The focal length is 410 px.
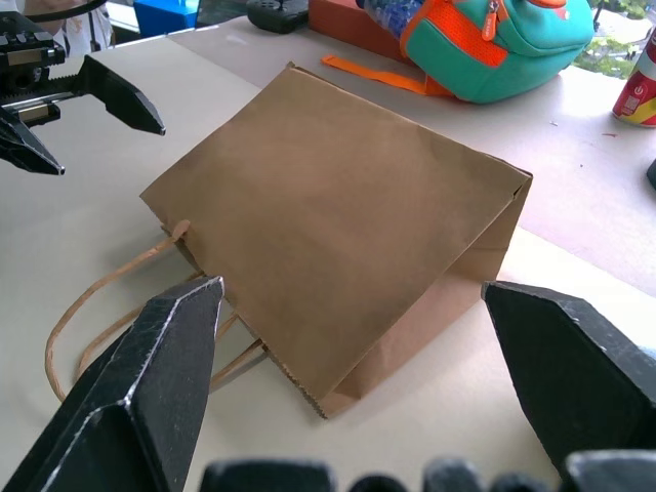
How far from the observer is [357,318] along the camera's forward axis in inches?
7.18

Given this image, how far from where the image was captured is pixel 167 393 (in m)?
0.07

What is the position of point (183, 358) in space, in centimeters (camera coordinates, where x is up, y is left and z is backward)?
(-2.1, 2.6, -7.6)

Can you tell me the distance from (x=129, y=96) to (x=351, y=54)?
37.0 cm

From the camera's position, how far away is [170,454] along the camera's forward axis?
67 millimetres

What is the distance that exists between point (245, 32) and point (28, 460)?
27.46 inches

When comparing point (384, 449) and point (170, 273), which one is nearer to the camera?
point (384, 449)

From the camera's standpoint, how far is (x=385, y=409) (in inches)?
8.39

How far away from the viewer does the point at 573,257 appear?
0.932 ft

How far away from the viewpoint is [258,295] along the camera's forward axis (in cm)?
20.5

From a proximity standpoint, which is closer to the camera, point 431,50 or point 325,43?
point 431,50

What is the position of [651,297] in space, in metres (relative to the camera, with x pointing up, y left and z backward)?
(-0.031, -0.217, -0.261)

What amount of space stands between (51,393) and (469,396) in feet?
0.74

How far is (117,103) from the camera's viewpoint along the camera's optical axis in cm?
26.9

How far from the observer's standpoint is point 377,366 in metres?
0.21

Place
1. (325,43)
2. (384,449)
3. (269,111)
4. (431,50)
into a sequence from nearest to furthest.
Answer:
(384,449) → (269,111) → (431,50) → (325,43)

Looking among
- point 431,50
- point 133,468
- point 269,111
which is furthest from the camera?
point 431,50

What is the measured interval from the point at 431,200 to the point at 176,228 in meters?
0.15

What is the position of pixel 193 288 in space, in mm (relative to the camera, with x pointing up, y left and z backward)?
(-9, 28, -88)

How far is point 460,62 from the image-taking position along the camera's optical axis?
1.310ft

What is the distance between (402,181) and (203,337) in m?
0.15

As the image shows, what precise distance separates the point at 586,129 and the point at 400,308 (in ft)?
1.20
